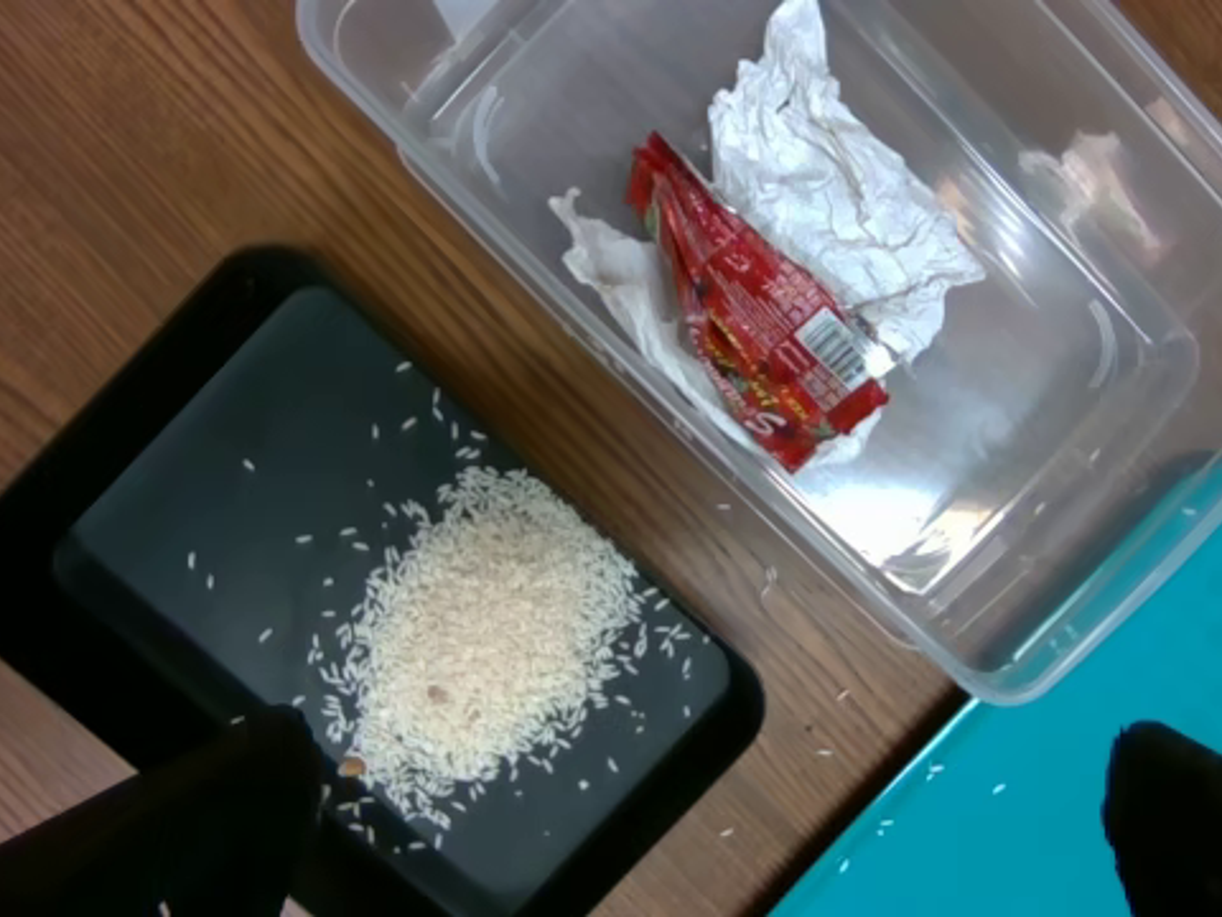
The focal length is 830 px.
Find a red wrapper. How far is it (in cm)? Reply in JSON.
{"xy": [752, 334], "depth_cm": 31.2}
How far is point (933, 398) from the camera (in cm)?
36.1
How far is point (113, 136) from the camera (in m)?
0.331
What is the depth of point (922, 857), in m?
0.372
